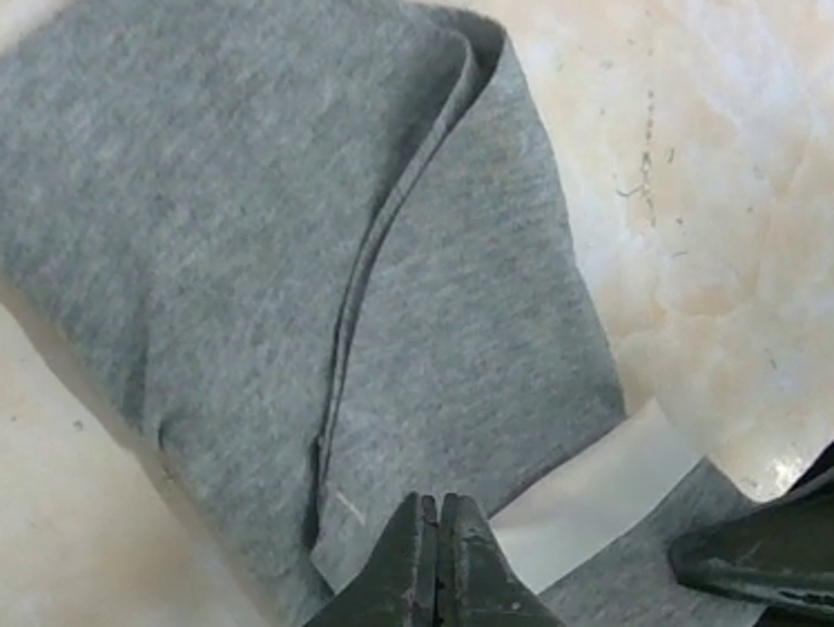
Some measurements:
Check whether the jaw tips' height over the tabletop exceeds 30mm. Yes.
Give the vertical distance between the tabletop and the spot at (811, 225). 0mm.
